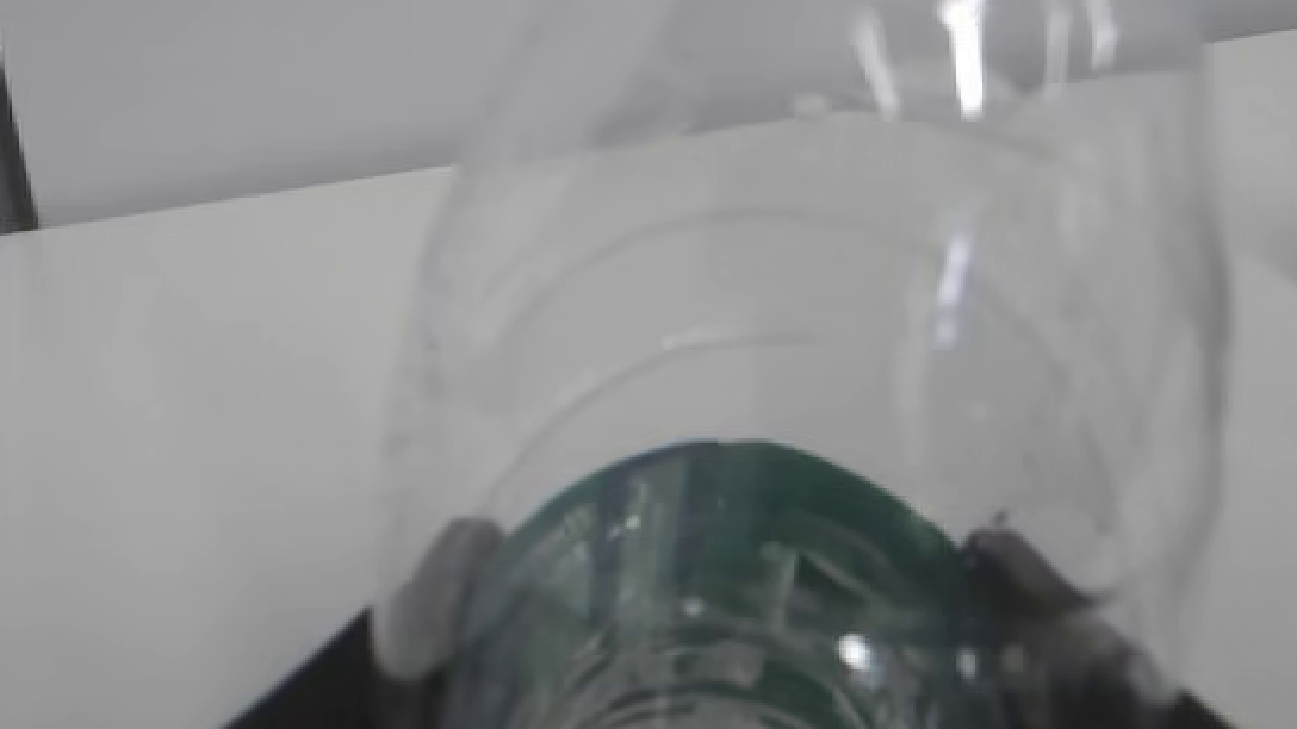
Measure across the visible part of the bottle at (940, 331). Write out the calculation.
Actual span ≈ 20.0 cm
Edges: (423, 289), (1224, 355)
Apparent span = √((1224 - 423)² + (355 - 289)²) = 804 px
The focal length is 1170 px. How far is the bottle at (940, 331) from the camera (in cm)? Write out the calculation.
Depth = focal length × actual span / apparent span = 1170 × 20.0 / 804 = 29.1 cm
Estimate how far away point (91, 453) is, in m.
0.225
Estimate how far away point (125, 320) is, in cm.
26.1
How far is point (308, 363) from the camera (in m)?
0.255
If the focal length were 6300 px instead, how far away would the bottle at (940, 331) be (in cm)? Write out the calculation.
Depth = focal length × actual span / apparent span = 6300 × 20.0 / 804 = 156.7 cm
